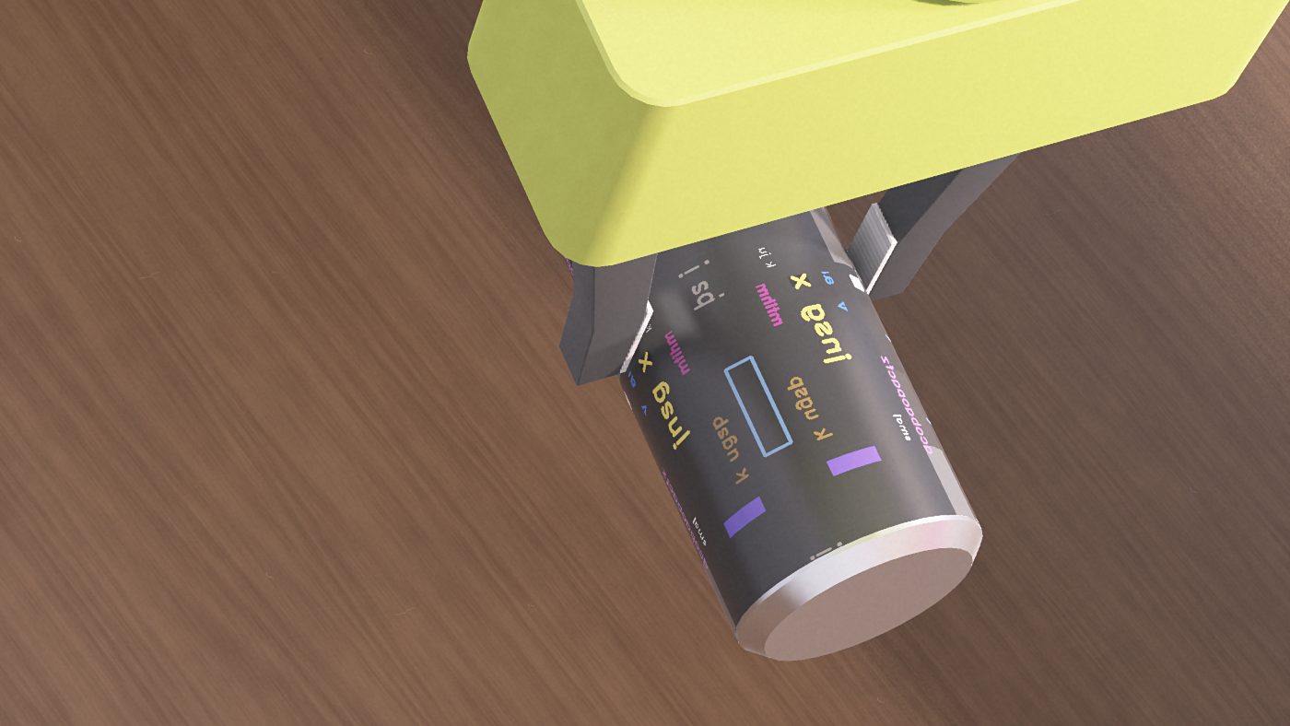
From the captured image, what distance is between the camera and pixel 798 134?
2.214ft

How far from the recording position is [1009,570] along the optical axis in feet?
6.028

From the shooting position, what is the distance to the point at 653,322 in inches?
31.04

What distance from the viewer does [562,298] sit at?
6.082 feet

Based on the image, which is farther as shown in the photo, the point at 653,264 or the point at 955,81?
the point at 653,264

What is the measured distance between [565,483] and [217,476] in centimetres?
15.8

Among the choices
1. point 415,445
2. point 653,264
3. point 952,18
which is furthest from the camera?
point 415,445

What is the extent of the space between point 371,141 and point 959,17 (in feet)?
4.005

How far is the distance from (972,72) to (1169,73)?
5.3 centimetres

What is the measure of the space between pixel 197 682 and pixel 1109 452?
45.1cm

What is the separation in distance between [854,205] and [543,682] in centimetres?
30.2

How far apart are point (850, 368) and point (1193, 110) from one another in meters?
1.231

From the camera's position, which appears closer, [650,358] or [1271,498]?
[650,358]

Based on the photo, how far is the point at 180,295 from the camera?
1.812m

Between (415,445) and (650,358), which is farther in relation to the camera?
(415,445)

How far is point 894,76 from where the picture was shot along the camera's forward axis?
26.36 inches

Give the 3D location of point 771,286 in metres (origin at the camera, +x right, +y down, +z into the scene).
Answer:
(0.025, -0.015, 0.784)

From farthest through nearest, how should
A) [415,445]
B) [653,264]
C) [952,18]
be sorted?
[415,445]
[653,264]
[952,18]

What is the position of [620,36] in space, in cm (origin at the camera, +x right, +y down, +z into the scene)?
(-0.4, -5.3, 64.8)

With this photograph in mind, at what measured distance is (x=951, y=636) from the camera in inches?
71.45

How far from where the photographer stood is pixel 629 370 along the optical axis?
0.796 metres

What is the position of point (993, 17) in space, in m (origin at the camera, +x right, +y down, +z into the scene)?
(0.058, -0.058, 0.667)

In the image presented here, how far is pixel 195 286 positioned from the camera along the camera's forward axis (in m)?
1.815
